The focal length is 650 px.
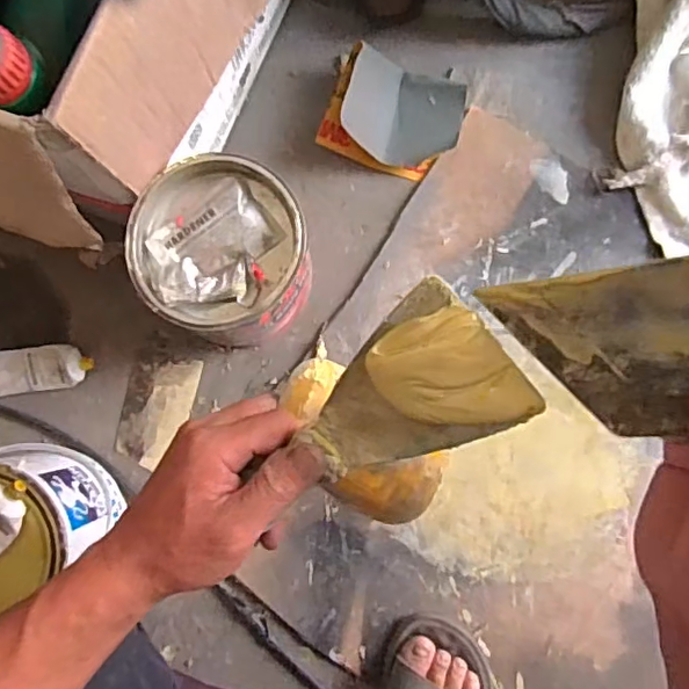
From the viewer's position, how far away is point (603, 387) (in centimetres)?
28.7

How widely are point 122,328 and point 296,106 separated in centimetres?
31.2

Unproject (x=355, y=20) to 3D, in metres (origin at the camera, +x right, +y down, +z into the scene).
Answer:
(0.007, -0.355, 0.706)

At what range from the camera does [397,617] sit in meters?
0.655

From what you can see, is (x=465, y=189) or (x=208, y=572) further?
(x=465, y=189)

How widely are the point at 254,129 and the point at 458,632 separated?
559 mm

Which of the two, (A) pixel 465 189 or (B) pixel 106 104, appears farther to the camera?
(A) pixel 465 189

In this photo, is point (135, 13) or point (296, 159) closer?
point (135, 13)

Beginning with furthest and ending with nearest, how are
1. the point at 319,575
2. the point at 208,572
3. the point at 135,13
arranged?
the point at 319,575, the point at 135,13, the point at 208,572

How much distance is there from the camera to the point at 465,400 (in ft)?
0.950

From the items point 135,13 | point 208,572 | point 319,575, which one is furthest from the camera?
point 319,575

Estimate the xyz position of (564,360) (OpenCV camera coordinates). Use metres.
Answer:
(0.090, 0.006, 0.286)

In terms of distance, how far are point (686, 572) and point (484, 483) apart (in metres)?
0.392

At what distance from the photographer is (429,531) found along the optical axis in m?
0.661

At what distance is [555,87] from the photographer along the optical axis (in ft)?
2.338

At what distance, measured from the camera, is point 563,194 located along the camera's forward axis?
2.280ft

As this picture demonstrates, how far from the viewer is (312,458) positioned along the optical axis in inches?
12.41

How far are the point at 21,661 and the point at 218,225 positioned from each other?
365 millimetres

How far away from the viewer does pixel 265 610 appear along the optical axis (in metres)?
0.654

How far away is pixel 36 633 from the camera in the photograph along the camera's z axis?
300 millimetres

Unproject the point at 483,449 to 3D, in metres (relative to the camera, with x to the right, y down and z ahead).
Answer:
(0.131, 0.103, 0.662)

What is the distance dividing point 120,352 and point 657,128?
598 mm

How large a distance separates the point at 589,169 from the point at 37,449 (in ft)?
2.039
